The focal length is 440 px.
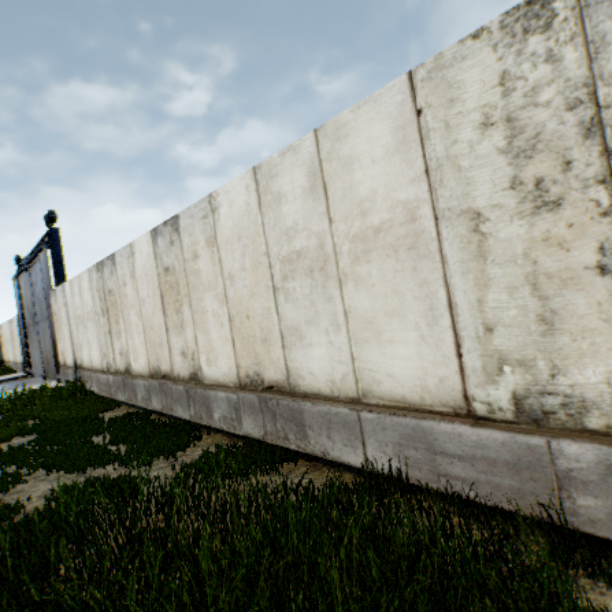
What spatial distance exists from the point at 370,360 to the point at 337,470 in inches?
61.9

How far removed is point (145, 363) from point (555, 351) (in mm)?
8221

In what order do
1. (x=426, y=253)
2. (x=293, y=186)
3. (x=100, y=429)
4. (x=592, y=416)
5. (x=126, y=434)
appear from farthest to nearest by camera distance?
(x=100, y=429), (x=126, y=434), (x=293, y=186), (x=426, y=253), (x=592, y=416)

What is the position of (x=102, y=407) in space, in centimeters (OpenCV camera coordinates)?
(-500, 245, 1059)

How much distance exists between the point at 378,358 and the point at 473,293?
121cm

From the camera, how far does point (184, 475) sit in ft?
18.3

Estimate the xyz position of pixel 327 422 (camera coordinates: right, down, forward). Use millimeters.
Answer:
(235, 1307, 5055)

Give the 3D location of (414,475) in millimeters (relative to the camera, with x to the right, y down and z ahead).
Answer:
(996, 1572, 4226)

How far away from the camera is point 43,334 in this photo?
19.9m

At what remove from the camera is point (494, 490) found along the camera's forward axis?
3633 millimetres

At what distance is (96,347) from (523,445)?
1180cm

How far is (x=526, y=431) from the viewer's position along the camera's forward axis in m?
3.37

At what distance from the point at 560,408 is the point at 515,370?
373mm

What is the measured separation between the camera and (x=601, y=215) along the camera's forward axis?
111 inches

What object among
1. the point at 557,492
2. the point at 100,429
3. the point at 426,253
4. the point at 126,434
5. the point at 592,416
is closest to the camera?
the point at 592,416

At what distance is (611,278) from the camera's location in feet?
9.35

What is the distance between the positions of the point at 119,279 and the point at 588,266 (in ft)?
31.2

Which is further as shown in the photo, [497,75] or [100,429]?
[100,429]

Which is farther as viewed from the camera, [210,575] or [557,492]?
[557,492]

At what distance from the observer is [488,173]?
131 inches

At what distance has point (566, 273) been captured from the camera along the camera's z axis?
304 cm

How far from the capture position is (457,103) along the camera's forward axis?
11.2 ft

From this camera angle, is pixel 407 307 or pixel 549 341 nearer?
pixel 549 341
